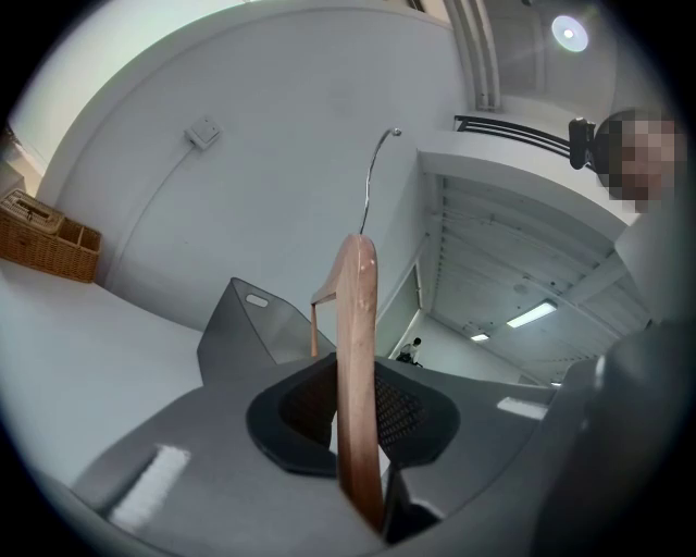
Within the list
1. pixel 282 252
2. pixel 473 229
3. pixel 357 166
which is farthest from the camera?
pixel 473 229

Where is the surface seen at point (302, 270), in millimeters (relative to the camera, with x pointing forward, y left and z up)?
(794, 216, 33)

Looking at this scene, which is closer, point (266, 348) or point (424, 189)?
point (266, 348)

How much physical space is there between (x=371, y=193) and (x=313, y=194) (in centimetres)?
41.5

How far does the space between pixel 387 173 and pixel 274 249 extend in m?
0.848

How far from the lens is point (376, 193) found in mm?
950

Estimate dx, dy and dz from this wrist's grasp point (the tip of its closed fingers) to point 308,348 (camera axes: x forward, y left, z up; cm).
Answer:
(36.3, 12.5, -16.6)

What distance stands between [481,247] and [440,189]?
38.24 inches

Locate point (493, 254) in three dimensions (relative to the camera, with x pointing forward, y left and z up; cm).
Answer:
(167.5, -186.4, 29.4)

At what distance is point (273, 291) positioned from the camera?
2.337 ft

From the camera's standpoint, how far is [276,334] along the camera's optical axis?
532 mm

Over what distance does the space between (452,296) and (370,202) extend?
10.870 feet

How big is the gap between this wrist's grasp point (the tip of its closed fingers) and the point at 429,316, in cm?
543.1

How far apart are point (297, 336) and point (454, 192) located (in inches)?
76.05

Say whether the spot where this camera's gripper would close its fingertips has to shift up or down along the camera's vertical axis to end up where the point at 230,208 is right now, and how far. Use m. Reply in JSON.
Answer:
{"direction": "up", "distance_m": 0.279}

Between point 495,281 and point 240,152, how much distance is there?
308.9cm

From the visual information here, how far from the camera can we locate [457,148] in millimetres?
919

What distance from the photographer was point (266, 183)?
0.501 m

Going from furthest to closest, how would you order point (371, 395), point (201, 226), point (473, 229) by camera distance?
1. point (473, 229)
2. point (201, 226)
3. point (371, 395)

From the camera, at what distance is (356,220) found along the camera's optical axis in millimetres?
921

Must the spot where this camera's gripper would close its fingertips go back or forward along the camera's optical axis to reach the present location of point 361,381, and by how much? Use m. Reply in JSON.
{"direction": "back", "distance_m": 0.030}

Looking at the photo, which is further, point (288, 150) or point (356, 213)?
point (356, 213)

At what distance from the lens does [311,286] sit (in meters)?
0.884

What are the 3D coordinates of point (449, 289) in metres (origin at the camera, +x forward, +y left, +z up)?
(3.151, -2.186, -0.273)

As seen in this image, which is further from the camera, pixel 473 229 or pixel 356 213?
pixel 473 229

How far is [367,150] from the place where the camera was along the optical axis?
2.440 ft

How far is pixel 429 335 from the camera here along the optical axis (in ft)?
14.882
